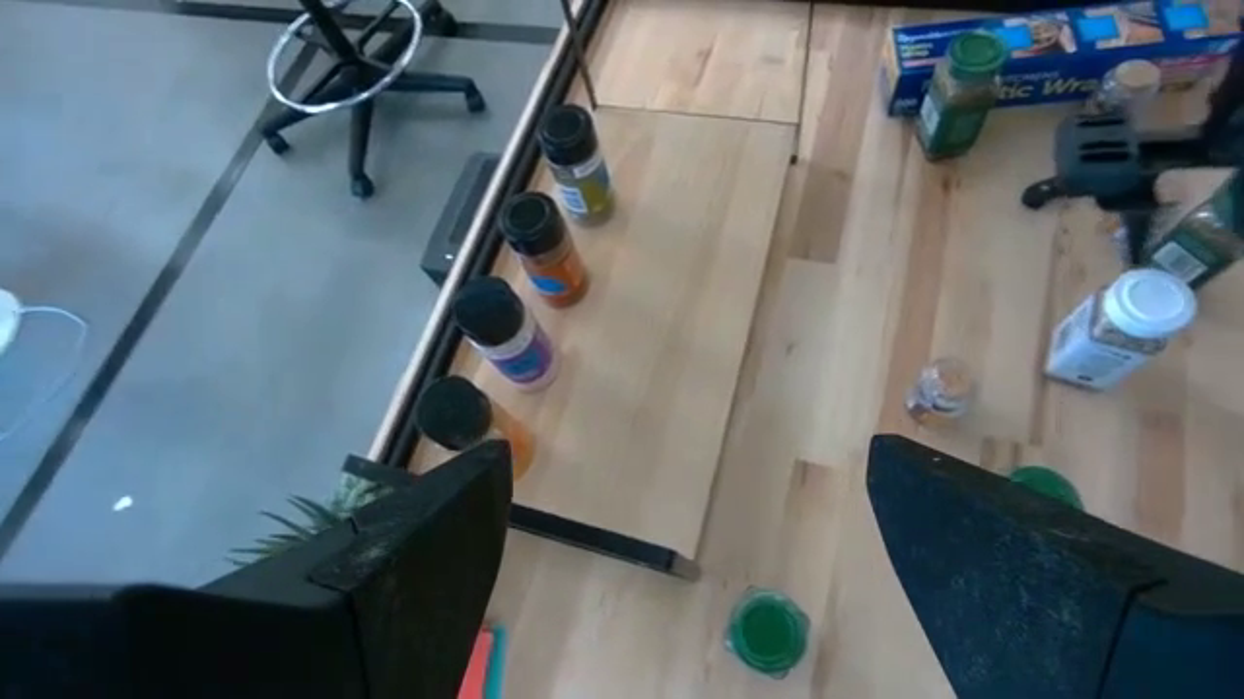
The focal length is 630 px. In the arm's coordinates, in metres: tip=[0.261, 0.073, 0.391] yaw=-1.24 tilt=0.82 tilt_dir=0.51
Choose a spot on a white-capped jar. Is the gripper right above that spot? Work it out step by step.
White-capped jar: at (1116, 331)
Going straight down, the gripper lands at: (739, 603)
Gap right in the image ≈ 0.254 m
Gap up in the image ≈ 0.162 m
Image right, in the arm's axes = (cos(yaw), sin(yaw)) = (cos(-1.24), sin(-1.24)) = (0.325, -0.946)
Image up, in the arm's axes = (-sin(yaw), cos(yaw)) = (0.946, 0.325)
Move = gap right × image right + gap up × image up = 0.254 × (0.325, -0.946) + 0.162 × (0.946, 0.325) = (0.236, -0.188) m
New position = tip + move = (0.261, 0.073) + (0.236, -0.188) = (0.497, -0.115) m
Length of the move = √(0.236² + (-0.188)²) = 0.302 m
Lined up (within 0.02 m)? 0.302 ≥ 0.02, so no
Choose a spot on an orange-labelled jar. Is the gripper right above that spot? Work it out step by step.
Orange-labelled jar: at (533, 226)
Going straight down, the gripper lands at: (739, 603)
Gap right in the image ≈ -0.123 m
Gap up in the image ≈ 0.246 m
Image right, in the arm's axes = (cos(yaw), sin(yaw)) = (cos(-1.24), sin(-1.24)) = (0.325, -0.946)
Image up, in the arm's axes = (-sin(yaw), cos(yaw)) = (0.946, 0.325)
Move = gap right × image right + gap up × image up = -0.123 × (0.325, -0.946) + 0.246 × (0.946, 0.325) = (0.193, 0.196) m
New position = tip + move = (0.261, 0.073) + (0.193, 0.196) = (0.454, 0.269) m
Length of the move = √(0.193² + 0.196²) = 0.275 m
Lined up (within 0.02 m)? 0.275 ≥ 0.02, so no
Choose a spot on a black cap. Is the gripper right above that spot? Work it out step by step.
Black cap: at (486, 307)
Going straight down, the gripper lands at: (739, 603)
Gap right in the image ≈ -0.149 m
Gap up in the image ≈ 0.180 m
Image right, in the arm's axes = (cos(yaw), sin(yaw)) = (cos(-1.24), sin(-1.24)) = (0.325, -0.946)
Image up, in the arm's axes = (-sin(yaw), cos(yaw)) = (0.946, 0.325)
Move = gap right × image right + gap up × image up = -0.149 × (0.325, -0.946) + 0.180 × (0.946, 0.325) = (0.122, 0.199) m
New position = tip + move = (0.261, 0.073) + (0.122, 0.199) = (0.383, 0.272) m
Length of the move = √(0.122² + 0.199²) = 0.233 m
Lined up (within 0.02 m)? 0.233 ≥ 0.02, so no
